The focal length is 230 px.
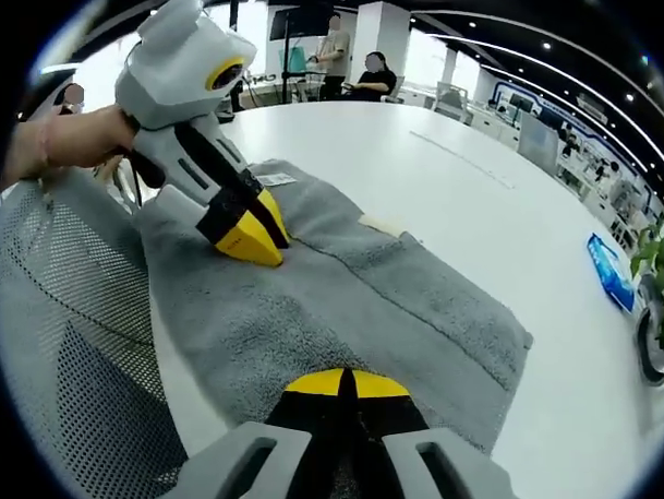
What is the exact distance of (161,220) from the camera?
17.7 cm

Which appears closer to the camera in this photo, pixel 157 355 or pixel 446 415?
pixel 446 415

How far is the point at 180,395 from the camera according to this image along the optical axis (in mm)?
95

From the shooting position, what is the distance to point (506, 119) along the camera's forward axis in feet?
10.03

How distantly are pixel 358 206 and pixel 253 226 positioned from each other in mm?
124

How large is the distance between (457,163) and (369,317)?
0.40 metres

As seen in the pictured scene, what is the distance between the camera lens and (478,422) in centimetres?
8.1

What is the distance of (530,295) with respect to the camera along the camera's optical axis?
16.2 cm

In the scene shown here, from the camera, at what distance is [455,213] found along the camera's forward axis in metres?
0.25

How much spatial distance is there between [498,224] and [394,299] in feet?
0.70

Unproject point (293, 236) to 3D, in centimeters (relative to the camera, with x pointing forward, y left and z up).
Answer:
(18.3, 3.1, 1.1)

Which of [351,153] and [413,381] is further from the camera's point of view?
[351,153]

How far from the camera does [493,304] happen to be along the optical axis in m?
0.14

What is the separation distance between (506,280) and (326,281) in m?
0.17

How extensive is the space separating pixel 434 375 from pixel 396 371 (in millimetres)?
23

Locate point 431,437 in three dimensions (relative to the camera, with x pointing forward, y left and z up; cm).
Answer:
(4.8, -3.0, -5.8)

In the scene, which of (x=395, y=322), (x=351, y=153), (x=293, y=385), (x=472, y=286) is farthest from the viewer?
(x=351, y=153)

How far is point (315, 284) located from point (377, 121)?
56.6cm

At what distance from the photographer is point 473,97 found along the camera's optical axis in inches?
149.14

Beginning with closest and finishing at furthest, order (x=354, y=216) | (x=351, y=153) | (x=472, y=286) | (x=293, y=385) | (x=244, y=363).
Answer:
(x=293, y=385), (x=244, y=363), (x=472, y=286), (x=354, y=216), (x=351, y=153)

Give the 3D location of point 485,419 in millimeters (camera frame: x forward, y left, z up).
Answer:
(81, -86, -96)

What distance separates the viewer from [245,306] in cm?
12.9
